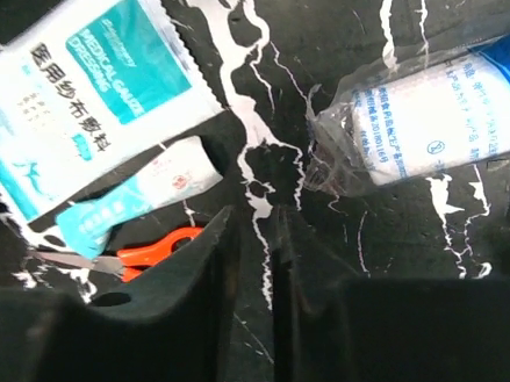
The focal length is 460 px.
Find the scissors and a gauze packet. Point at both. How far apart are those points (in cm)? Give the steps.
Scissors: pixel (130, 262), depth ~ 18.9 cm
Gauze packet: pixel (101, 81), depth ~ 16.2 cm
Offset across the image ~ 7.0 cm
Depth offset = 18.9 - 16.2 = 2.7 cm
Distance = sqrt(offset across the image**2 + depth offset**2) = sqrt(7.0**2 + 2.7**2) = 7.5 cm
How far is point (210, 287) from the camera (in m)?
0.101
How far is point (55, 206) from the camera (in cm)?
18.4
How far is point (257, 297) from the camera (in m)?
0.189
